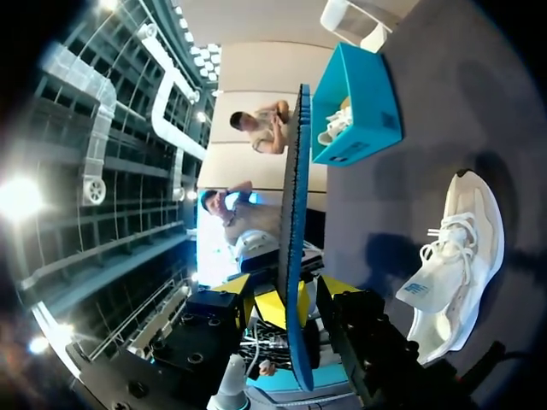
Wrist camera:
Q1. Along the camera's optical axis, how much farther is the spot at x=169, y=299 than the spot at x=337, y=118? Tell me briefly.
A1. Around 4.45 m deeper.

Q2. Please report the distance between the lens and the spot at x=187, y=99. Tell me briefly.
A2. The depth is 4.69 m.

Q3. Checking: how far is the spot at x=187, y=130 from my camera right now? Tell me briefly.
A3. Depth: 5.26 m.

